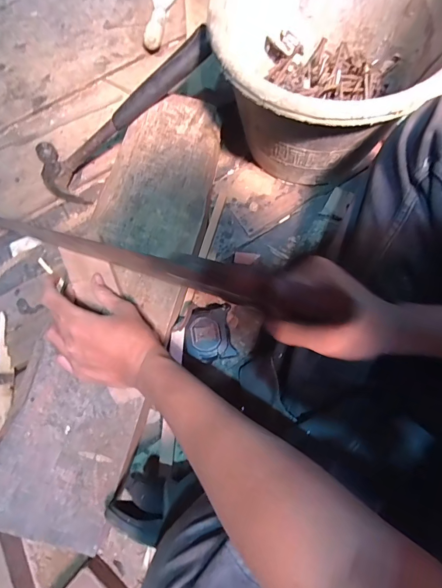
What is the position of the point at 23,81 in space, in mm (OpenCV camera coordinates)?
(-339, -365, 602)

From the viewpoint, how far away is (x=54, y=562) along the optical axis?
1.406ft

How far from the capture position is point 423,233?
338 mm

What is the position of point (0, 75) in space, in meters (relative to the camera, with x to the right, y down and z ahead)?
(-0.379, -0.377, 0.604)

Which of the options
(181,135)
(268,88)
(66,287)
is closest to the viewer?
(268,88)

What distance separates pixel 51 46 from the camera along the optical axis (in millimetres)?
616

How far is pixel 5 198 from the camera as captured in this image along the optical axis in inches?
21.85

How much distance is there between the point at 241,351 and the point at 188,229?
7.20 inches

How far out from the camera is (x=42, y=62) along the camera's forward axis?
0.609 metres

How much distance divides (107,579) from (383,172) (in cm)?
55.7

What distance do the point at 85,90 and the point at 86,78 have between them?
0.020 m

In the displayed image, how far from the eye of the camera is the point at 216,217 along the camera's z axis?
533mm

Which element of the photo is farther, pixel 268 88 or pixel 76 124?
pixel 76 124

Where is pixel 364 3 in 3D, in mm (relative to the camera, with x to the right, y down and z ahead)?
(192, -388, 471)

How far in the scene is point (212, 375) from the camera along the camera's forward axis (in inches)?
19.00

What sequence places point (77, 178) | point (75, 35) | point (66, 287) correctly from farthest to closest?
1. point (75, 35)
2. point (77, 178)
3. point (66, 287)

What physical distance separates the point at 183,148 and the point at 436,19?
1.088 feet

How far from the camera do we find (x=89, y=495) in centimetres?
37.6

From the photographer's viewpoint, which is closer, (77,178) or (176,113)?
(176,113)

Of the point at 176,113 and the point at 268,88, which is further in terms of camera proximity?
the point at 176,113

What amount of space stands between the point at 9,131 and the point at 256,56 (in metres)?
0.416

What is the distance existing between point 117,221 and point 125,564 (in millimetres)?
426

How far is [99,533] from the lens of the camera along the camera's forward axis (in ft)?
1.212
